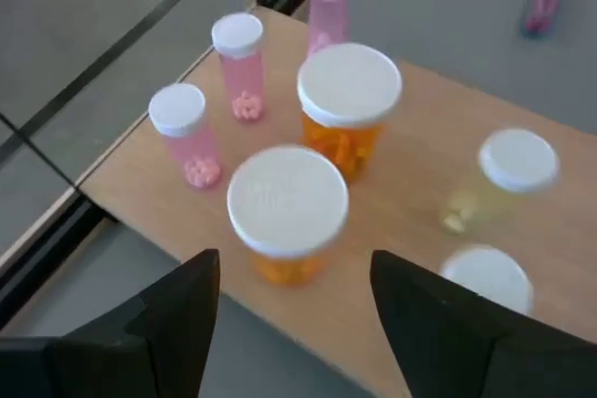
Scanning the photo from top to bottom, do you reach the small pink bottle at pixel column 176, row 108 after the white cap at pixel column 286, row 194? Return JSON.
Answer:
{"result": "no"}
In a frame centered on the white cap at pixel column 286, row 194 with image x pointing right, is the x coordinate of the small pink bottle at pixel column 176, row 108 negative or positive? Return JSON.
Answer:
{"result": "negative"}
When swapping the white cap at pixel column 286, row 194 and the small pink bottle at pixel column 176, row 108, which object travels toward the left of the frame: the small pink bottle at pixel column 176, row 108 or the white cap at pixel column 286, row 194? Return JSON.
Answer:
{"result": "the white cap"}
